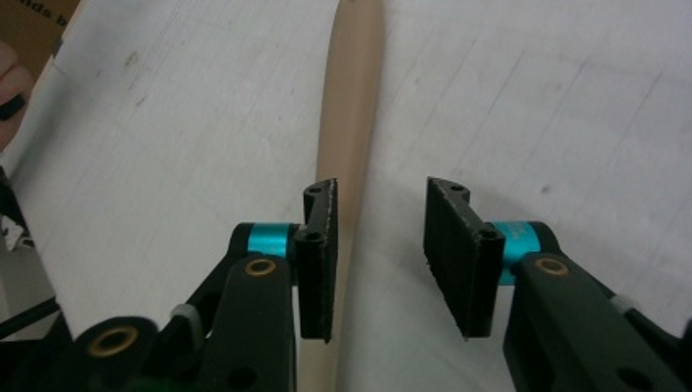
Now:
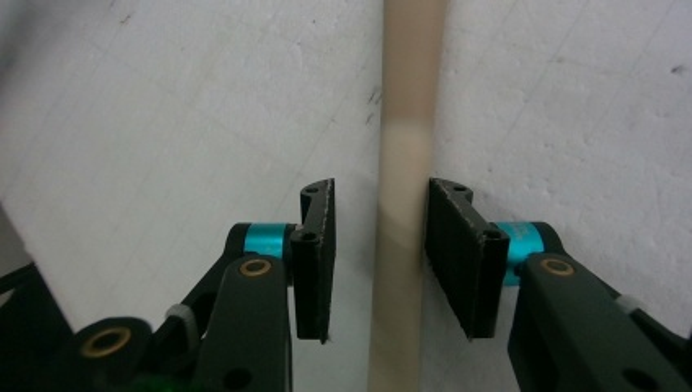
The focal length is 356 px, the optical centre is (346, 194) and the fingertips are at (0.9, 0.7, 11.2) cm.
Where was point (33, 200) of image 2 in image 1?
[64, 256]
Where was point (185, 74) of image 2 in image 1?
[182, 156]
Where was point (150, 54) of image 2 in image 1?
[157, 135]
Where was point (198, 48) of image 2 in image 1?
[192, 133]
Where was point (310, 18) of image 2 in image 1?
[277, 115]
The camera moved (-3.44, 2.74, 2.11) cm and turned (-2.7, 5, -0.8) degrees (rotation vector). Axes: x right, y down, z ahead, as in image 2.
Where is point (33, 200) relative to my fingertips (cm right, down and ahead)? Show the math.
Same point in image 1: (64, 256)
Lens distortion: small
Without the rotation = (64, 256) rotated by (2.7, -5, 0.8) degrees = (11, 239)
Shift in y = 239 - 200 = 39 px
Pixels from centre = 239 - 194 = 45 px
Depth = (focal length * move down - pixels from centre * move ahead) / shift = (356 * 2.74 - 45 * 2.11) / 39 = (975.44 - 94.95) / 39 = 880.49 / 39 = 22.6 cm
Right of the camera ~ -20.1 cm
Down from the camera ~ 0.3 cm
From the fingertips = (right, down, depth) - fingertips = (-20.1, 0.3, 22.6) - (0.9, 0.7, 11.2) = (-21.0, -0.4, 11.4) cm
Between the fingers? no
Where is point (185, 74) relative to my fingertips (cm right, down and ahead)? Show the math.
Same point in image 1: (182, 156)
Lens distortion: small
Without the rotation = (182, 156) rotated by (2.7, -5, 0.8) degrees = (142, 134)
Shift in y = 134 - 74 = 60 px
Pixels from centre = 134 - 194 = -60 px
Depth = (focal length * move down - pixels from centre * move ahead) / shift = (356 * 2.74 - (-60) * 2.11) / 60 = (975.44 - (-126.6)) / 60 = 1102.04 / 60 = 18.4 cm
Right of the camera ~ -8.4 cm
Down from the camera ~ -6.3 cm
From the fingertips = (right, down, depth) - fingertips = (-8.4, -6.3, 18.4) - (0.9, 0.7, 11.2) = (-9.3, -7.0, 7.2) cm
Between the fingers? no
